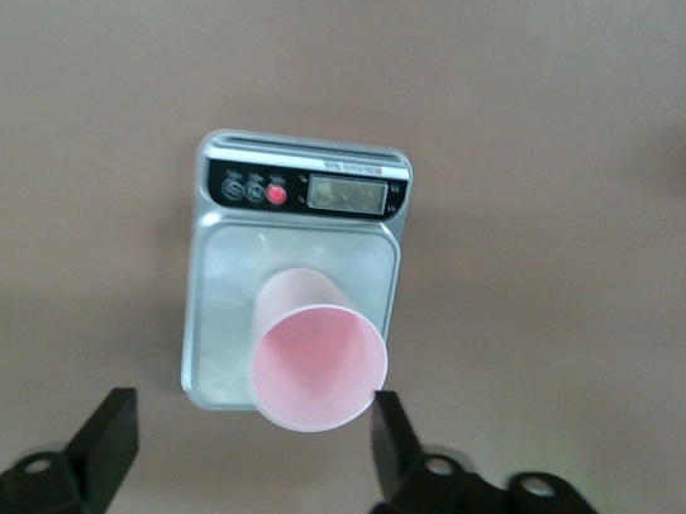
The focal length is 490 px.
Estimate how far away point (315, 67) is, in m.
0.34
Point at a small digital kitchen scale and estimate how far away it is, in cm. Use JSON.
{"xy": [284, 204], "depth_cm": 33.9}
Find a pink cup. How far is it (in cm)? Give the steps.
Pixel: (309, 394)
Edge pixels: (318, 272), (318, 431)
Apparent size = 431 − 272 = 159 px
Real size ≈ 10.1 cm
Distance from the camera = focal length × real size / apparent size = 490 × 10.1 / 159 = 31.1 cm
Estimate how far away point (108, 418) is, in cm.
13.3
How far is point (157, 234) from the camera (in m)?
0.36
